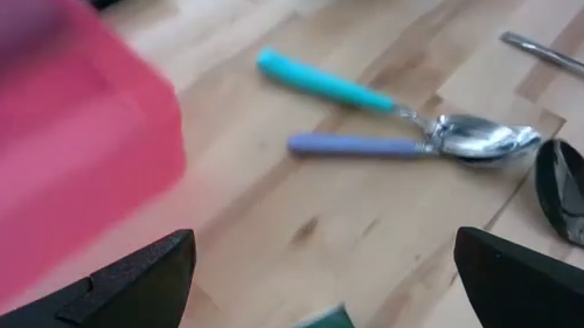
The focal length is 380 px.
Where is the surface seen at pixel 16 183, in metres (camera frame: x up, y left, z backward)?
(-0.013, 0.183, -0.248)

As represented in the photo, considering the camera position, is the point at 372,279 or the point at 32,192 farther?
the point at 32,192

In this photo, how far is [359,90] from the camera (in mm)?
282

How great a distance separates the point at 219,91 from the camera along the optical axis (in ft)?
0.954

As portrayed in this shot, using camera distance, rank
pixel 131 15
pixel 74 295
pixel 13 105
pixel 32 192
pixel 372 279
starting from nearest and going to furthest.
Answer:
pixel 74 295, pixel 372 279, pixel 32 192, pixel 13 105, pixel 131 15

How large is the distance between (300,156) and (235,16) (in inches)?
6.39

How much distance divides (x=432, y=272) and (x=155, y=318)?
17.9 centimetres

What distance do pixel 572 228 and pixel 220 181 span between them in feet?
0.723

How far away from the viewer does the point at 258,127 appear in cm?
27.3

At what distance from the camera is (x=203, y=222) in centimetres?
23.3

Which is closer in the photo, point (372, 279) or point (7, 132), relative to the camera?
point (372, 279)

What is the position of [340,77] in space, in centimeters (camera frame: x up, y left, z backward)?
(6.9, -3.9, -30.4)

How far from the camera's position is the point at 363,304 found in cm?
20.9

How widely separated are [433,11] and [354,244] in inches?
9.62

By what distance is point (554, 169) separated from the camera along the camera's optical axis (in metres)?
0.236

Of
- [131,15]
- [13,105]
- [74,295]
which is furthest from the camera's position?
[131,15]

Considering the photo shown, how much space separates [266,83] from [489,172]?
0.174m

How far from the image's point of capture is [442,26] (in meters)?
0.340

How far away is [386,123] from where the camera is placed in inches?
10.96

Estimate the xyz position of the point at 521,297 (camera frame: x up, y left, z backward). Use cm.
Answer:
(-2.8, -4.9, -7.9)

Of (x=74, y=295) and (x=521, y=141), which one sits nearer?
(x=74, y=295)

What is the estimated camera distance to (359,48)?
323 mm

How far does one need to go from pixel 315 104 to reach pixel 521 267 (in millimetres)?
220
